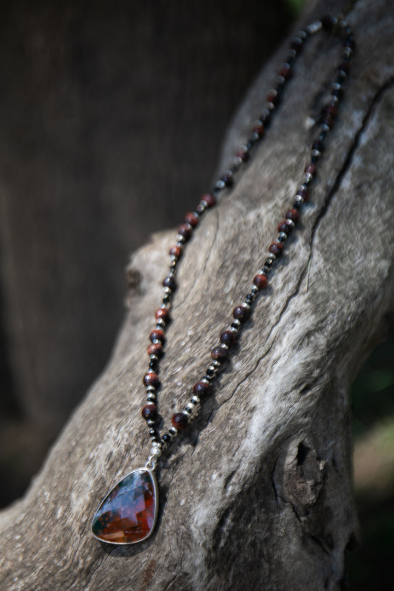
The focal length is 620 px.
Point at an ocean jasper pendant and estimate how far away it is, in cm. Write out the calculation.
Position in the image: (128, 509)
Edge pixels: (106, 541), (153, 472)
Apparent span = √((153 - 106)² + (541 - 472)²) = 83 px
Actual span ≈ 3.6 cm
Distance from the camera = focal length × actual span / apparent span = 620 × 3.6 / 83 = 26.9 cm
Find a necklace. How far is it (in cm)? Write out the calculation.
Position in the image: (142, 483)
Edge pixels: (110, 540), (336, 19)
Apparent span = √((336 - 110)² + (540 - 19)²) = 568 px
Actual span ≈ 26.1 cm
Distance from the camera = focal length × actual span / apparent span = 620 × 26.1 / 568 = 28.5 cm
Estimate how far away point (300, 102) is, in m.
0.334
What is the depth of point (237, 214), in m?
0.314
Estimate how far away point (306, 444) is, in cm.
27.0
